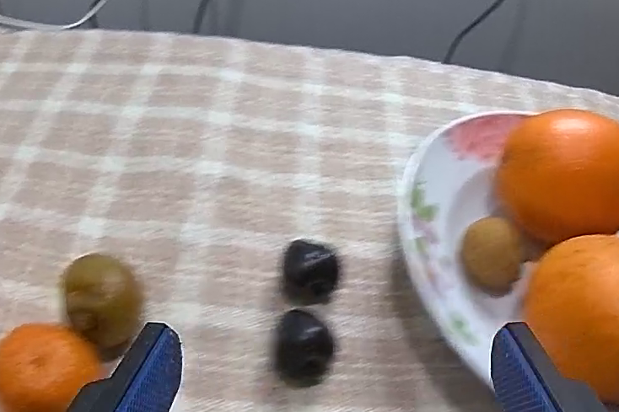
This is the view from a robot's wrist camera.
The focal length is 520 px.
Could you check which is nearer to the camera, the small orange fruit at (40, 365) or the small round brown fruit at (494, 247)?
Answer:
the small orange fruit
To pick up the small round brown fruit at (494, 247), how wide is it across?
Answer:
2.7 centimetres
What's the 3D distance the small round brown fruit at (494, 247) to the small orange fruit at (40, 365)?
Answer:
17.5 centimetres
